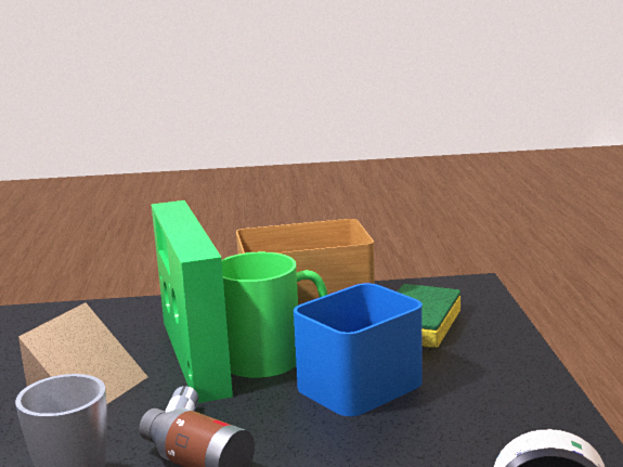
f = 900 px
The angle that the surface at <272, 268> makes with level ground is 90 degrees.
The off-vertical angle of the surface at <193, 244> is 90 degrees.
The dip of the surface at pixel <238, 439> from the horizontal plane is 89 degrees.
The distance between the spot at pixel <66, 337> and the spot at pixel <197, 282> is 0.172 metres.
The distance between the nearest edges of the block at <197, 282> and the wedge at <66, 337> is 0.037 metres.
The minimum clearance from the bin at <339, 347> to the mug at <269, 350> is 0.032 metres.
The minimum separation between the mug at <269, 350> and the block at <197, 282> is 0.004 metres.
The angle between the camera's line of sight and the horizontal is 18 degrees.
